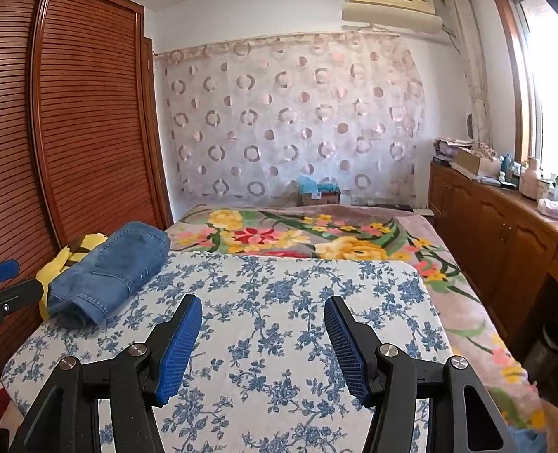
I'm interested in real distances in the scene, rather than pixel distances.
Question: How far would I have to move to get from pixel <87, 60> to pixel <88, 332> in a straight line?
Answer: 1101 millimetres

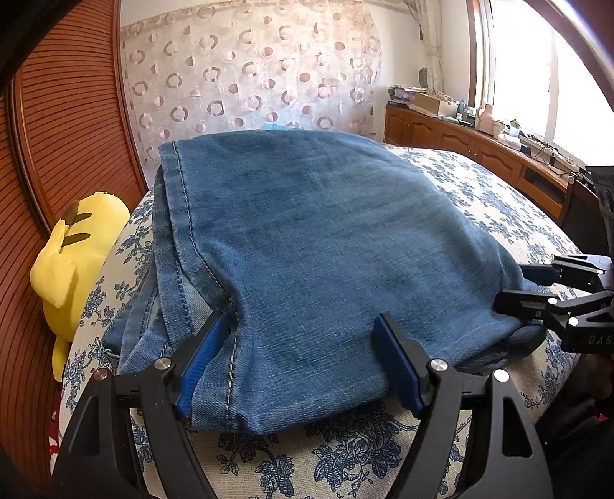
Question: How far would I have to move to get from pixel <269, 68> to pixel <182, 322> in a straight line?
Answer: 2181 millimetres

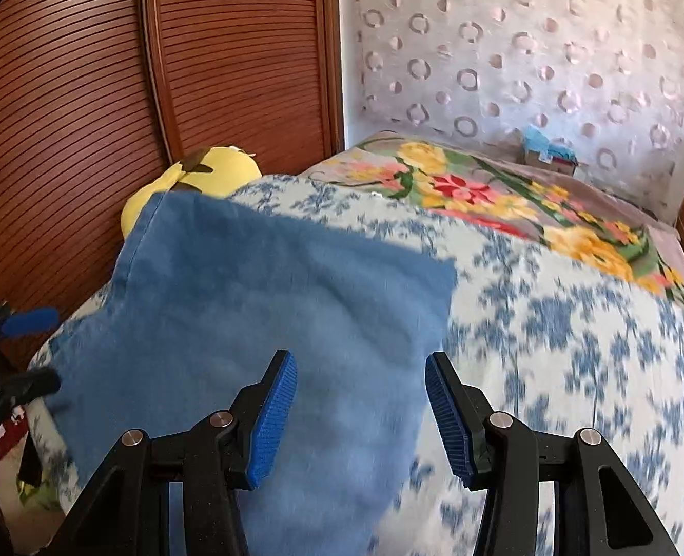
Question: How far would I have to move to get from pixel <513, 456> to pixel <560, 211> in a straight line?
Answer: 1224 millimetres

